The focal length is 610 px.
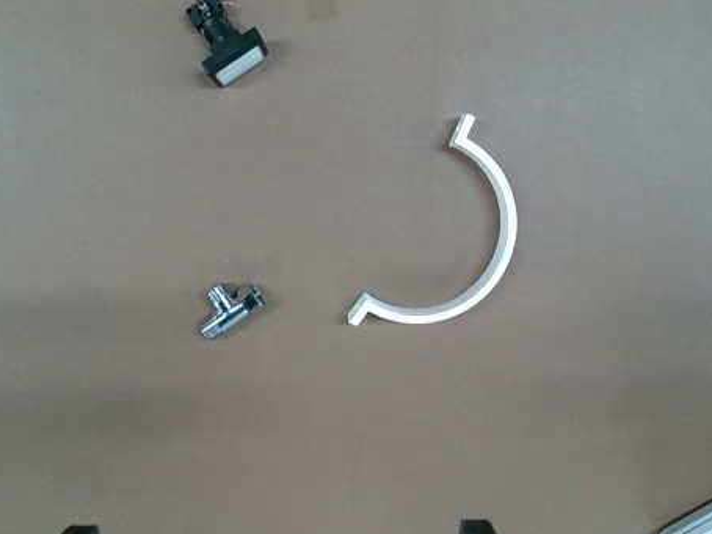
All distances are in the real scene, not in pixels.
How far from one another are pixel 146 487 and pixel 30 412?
0.124m

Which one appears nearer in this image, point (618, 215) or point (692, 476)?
point (618, 215)

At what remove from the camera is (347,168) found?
0.514 metres

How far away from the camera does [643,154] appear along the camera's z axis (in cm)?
53.0

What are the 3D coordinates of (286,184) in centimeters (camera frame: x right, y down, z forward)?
(-5.9, -6.8, 51.2)

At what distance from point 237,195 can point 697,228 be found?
0.395 metres

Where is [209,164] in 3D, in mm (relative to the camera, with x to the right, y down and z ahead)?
(-122, -85, 505)

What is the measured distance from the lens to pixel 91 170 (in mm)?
499

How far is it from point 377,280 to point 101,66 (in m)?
0.286

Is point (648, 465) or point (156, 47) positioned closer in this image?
point (156, 47)

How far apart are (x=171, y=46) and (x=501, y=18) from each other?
0.266 meters

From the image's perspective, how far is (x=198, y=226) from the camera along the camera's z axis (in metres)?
0.511

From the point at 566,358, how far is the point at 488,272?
11.1 centimetres

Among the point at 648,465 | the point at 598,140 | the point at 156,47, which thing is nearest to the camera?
the point at 156,47

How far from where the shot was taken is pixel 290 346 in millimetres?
529

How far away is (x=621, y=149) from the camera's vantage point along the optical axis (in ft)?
1.733

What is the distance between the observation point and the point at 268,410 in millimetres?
535

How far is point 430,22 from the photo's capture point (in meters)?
0.504

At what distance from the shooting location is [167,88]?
19.51 inches

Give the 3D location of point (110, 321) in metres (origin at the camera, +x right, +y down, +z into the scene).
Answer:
(-0.214, 0.047, 0.515)

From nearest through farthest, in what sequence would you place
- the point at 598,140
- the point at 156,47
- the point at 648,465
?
1. the point at 156,47
2. the point at 598,140
3. the point at 648,465

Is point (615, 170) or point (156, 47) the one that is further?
point (615, 170)

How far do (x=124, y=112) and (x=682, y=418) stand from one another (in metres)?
0.560
